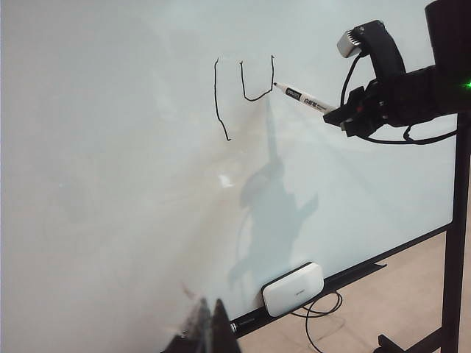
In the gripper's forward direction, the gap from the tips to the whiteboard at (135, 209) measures 0.35m.
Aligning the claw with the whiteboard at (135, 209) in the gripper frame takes 0.15m to the left and 0.21m down.
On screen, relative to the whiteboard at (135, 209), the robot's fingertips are lower.
